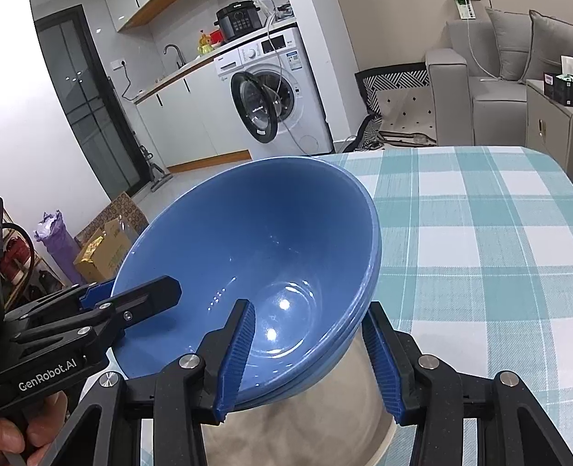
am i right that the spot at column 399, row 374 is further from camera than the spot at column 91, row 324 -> Nope
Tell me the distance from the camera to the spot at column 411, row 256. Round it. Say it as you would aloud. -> One foot
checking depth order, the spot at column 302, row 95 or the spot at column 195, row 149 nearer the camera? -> The spot at column 302, row 95
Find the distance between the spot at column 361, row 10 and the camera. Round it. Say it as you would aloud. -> Five feet
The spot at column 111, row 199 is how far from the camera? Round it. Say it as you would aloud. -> Seven feet
